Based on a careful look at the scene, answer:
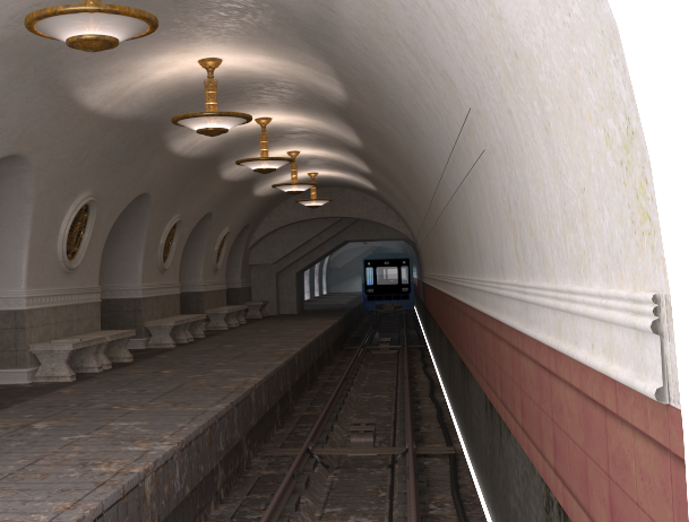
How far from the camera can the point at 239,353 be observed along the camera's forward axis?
1723 centimetres

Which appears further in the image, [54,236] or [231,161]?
[231,161]

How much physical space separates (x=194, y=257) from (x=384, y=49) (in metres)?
17.8

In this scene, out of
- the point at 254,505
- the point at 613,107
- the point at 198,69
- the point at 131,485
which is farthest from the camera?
the point at 198,69

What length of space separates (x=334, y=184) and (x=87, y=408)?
20.6m

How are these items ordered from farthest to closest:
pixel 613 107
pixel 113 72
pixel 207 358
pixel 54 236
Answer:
pixel 207 358 → pixel 54 236 → pixel 113 72 → pixel 613 107

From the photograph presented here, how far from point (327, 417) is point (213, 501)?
5698mm

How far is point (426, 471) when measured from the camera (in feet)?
39.0

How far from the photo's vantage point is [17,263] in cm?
1304

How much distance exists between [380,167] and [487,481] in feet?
33.2

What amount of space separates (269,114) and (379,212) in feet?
48.8

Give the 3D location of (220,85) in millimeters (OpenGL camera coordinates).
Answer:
(-1794, 2463, -13857)

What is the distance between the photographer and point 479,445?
10.8 meters

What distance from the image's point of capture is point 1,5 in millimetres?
8422

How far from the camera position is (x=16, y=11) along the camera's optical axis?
342 inches

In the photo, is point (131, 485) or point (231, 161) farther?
point (231, 161)

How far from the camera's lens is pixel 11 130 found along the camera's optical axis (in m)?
11.0

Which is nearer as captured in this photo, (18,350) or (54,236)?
(18,350)

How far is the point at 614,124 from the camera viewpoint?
2.67 meters

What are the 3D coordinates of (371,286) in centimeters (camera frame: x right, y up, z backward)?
(95, -106, -4248)

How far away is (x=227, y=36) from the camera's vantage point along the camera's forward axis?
10999mm

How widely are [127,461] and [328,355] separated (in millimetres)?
19019

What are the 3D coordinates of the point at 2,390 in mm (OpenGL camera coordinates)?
(-4284, -1614, -12226)
